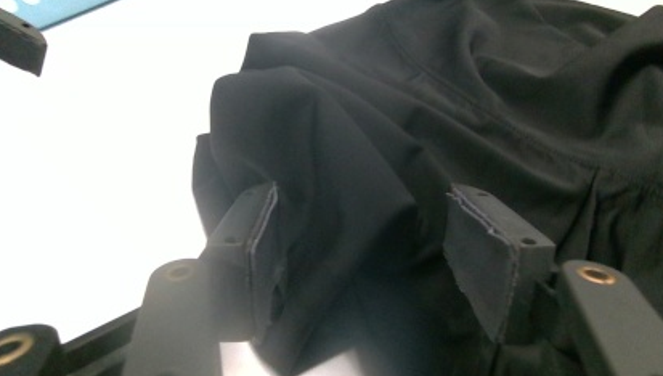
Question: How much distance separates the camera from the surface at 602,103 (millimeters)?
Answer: About 175 millimeters

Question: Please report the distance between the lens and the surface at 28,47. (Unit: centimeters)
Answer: About 16.5 centimeters

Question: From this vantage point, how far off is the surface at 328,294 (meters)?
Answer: About 0.109 meters

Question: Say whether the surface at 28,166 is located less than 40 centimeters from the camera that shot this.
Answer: Yep

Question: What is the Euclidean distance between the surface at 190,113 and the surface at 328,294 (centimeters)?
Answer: About 14.7 centimeters

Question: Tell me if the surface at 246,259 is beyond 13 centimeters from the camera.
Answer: Nope

